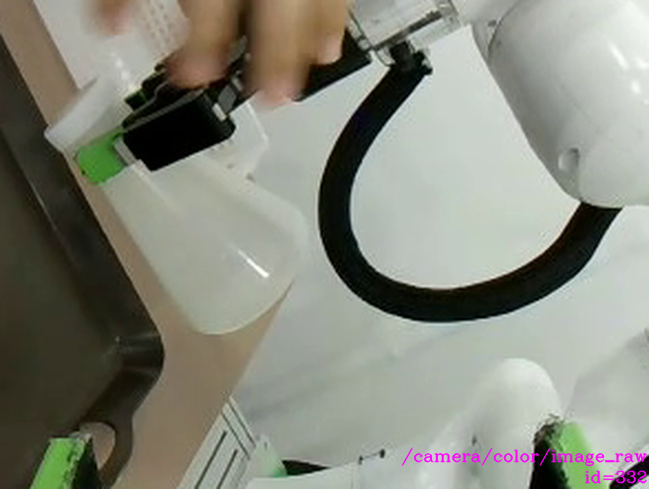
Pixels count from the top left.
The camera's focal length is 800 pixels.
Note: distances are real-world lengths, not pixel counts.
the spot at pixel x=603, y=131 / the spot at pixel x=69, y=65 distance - 18.6 inches.
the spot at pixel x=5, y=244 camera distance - 20.0 inches.
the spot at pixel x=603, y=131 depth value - 15.5 inches.
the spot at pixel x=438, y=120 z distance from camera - 60.6 inches.
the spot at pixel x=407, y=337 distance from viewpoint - 70.0 inches.
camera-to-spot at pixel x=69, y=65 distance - 26.4 inches.
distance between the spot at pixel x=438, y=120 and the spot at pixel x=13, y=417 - 47.6 inches.
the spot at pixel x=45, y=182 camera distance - 22.2 inches.
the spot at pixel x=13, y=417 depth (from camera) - 17.9 inches.
